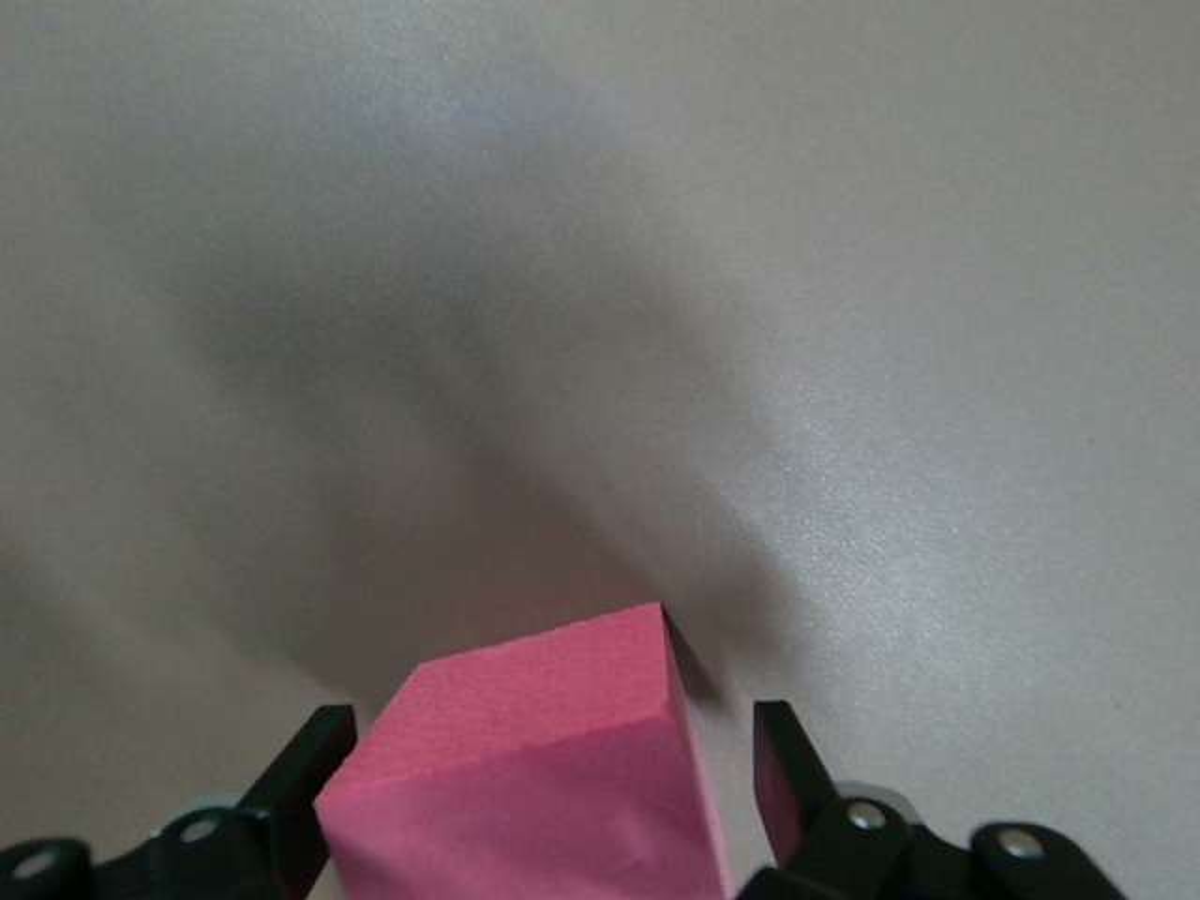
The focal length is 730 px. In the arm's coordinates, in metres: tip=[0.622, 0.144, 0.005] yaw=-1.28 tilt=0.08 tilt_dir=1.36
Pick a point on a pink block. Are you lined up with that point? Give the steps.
Pink block: pixel (527, 769)
Where the gripper would land: (556, 717)
Offset right in the picture ~ 0.002 m
Offset up in the picture ~ 0.018 m (as if seen from straight overhead; perspective puts the point's pixel below the landing spot)
Picture right, in the arm's axes = (cos(yaw), sin(yaw)) = (cos(-1.28), sin(-1.28)) = (0.287, -0.958)
Picture up, in the arm's axes = (-sin(yaw), cos(yaw)) = (0.958, 0.287)
Move = offset right * picture right + offset up * picture up = 0.002 * (0.287, -0.958) + 0.018 * (0.958, 0.287) = (0.018, 0.003) m
Goal = tip + move = (0.622, 0.144) + (0.018, 0.003) = (0.640, 0.147) m
Distance to move = sqrt(0.018**2 + 0.003**2) = 0.018 m
Lined up (within 0.02 m)? 0.018 < 0.02, so yes
